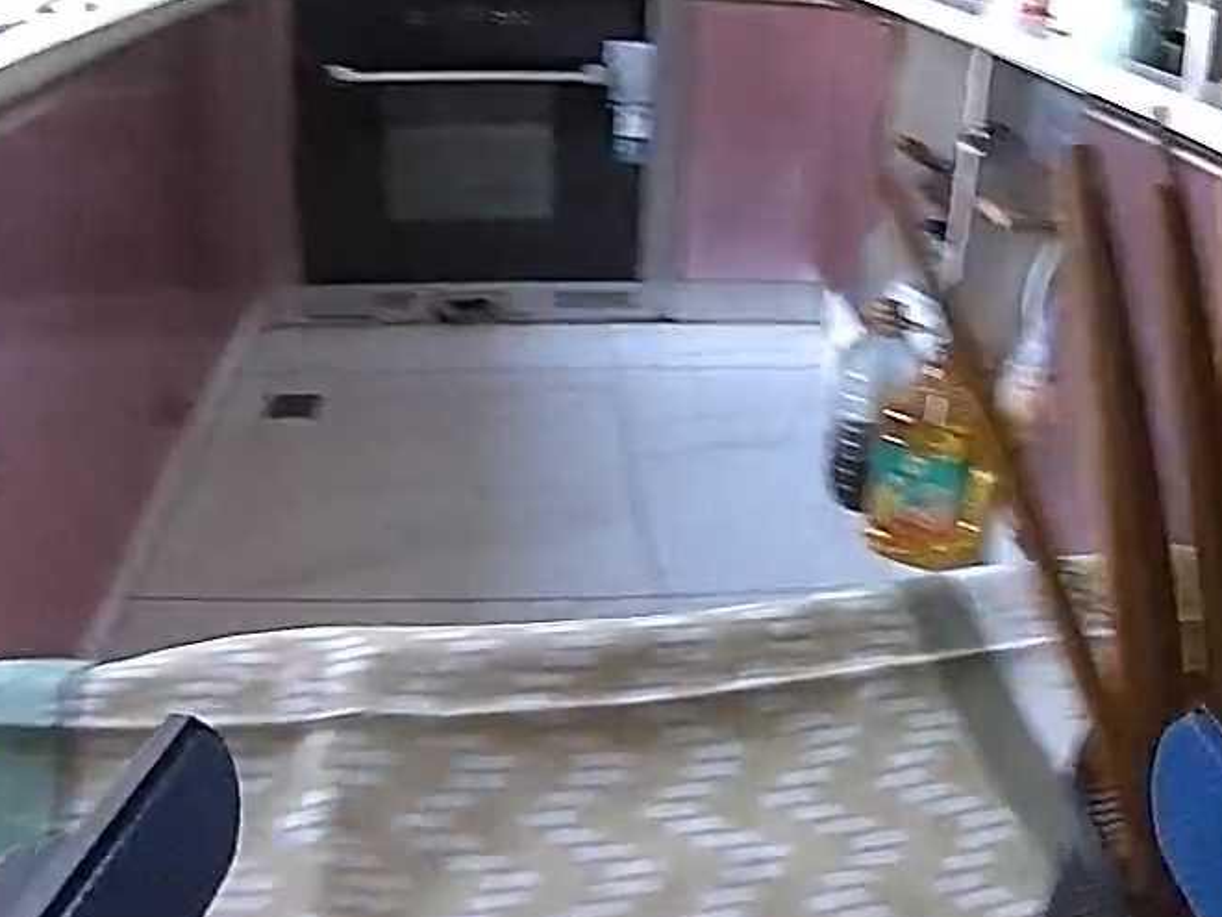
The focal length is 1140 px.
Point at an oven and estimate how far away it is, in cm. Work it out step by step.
Location: (465, 145)
Opposite edges: (297, 129), (632, 129)
Size in the image = 632 - 297 = 335 px
Physical size ≈ 69.5 cm
Distance from the camera = focal length × physical size / size in the image = 1140 × 69.5 / 335 = 236.5 cm
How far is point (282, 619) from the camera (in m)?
1.485
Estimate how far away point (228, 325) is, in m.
2.132
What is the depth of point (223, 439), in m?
1.915
